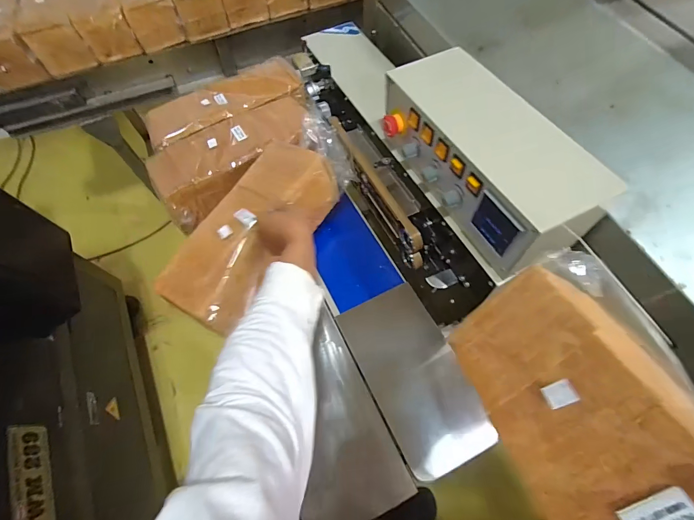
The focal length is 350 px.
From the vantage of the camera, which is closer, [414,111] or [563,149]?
[563,149]

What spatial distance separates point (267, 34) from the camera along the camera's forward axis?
135.3 cm

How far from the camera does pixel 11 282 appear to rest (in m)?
0.77

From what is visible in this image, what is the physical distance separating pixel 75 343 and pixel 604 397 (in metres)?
1.22

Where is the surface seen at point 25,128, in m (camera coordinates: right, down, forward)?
(-0.982, -0.403, 1.045)

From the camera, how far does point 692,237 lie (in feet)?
1.48

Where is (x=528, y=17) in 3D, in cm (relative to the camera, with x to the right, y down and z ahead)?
(30.3, -40.6, 57.8)

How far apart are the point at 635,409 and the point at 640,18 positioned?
1.912ft

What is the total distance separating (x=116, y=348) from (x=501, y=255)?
1.21 metres

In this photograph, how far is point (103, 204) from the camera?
1755 millimetres

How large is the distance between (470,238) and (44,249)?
3.222 ft

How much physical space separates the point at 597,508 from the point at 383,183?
21.58 inches

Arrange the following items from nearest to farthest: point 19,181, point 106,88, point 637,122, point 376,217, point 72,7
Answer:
1. point 637,122
2. point 376,217
3. point 72,7
4. point 106,88
5. point 19,181

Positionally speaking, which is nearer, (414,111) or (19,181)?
(414,111)

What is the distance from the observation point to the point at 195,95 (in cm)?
77.6

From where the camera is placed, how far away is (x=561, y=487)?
0.932 feet

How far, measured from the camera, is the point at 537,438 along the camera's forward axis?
0.30 m

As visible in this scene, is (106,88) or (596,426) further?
(106,88)

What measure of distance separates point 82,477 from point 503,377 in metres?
0.99

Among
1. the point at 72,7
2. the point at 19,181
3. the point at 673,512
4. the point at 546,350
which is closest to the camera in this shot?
the point at 673,512

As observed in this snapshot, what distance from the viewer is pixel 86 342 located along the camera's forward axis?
3.420ft

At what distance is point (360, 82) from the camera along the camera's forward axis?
0.76 metres

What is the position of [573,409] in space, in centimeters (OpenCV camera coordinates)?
(17.7, 11.6, 28.6)
